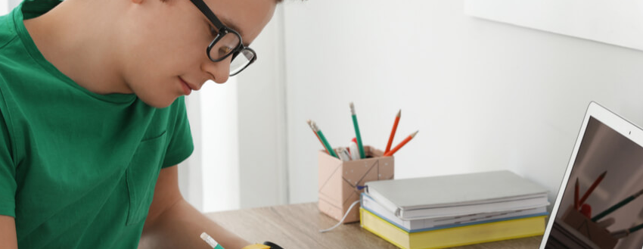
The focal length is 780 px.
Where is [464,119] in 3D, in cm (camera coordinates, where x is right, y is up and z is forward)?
(26, 1, 143)

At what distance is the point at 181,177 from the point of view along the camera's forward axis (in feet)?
7.49

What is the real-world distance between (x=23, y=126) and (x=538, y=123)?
2.48ft

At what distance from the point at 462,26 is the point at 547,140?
306 mm

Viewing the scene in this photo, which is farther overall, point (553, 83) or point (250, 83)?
point (250, 83)

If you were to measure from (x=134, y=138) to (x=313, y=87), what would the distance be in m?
1.20

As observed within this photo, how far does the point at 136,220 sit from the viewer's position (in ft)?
3.42

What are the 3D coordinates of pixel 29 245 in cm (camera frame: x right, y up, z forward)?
(-33, -14, 89)

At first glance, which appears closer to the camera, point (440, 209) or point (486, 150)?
point (440, 209)

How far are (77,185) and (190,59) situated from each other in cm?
19

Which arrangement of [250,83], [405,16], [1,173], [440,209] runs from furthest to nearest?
[250,83]
[405,16]
[440,209]
[1,173]

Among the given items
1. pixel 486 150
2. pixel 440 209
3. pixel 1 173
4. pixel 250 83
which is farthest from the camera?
pixel 250 83

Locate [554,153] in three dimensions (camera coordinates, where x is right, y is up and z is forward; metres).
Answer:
(0.35, -0.04, 1.17)

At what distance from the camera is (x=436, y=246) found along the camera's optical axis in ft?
3.74

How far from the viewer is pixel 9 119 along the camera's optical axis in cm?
80

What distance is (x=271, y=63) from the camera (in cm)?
233

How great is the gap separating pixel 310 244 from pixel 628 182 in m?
0.50

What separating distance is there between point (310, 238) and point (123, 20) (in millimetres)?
491

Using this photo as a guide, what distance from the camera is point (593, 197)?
92cm

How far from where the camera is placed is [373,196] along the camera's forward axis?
1214 millimetres

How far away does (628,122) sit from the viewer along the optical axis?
88 cm

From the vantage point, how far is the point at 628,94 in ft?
3.34

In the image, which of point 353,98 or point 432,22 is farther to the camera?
point 353,98
